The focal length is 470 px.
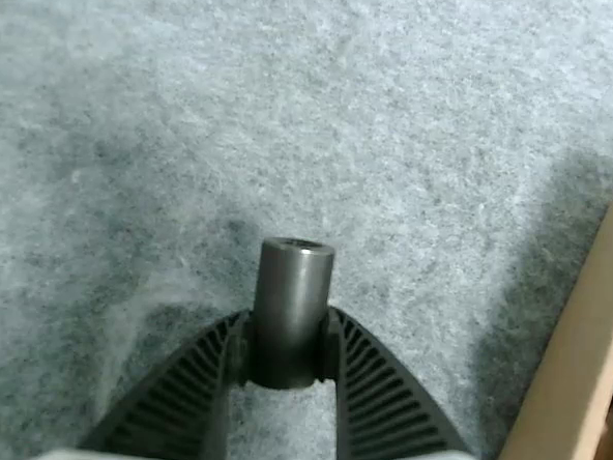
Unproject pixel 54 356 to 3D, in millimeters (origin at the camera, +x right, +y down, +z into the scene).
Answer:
(-81, 41, 150)

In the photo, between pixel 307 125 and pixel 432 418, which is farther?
pixel 307 125

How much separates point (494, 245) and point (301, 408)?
112mm

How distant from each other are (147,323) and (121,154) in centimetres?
7.3

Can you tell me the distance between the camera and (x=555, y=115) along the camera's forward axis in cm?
26.0

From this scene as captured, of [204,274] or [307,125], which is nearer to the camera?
[204,274]

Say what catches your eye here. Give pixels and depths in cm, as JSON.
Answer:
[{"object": "dark sleeve", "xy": [291, 307], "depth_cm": 11.9}]

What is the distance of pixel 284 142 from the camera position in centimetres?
21.2

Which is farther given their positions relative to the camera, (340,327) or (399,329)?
(399,329)

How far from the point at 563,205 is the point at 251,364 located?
18.2 cm

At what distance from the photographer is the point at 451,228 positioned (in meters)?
0.21

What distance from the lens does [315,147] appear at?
0.21 meters

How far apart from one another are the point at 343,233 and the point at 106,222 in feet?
0.30

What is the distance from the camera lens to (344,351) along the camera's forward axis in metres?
0.11

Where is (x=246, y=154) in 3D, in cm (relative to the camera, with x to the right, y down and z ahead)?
(-2.6, -3.3, 20.5)

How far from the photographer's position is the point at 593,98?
27.4 cm

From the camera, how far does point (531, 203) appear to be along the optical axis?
224 mm

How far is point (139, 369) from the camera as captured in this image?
6.04 inches
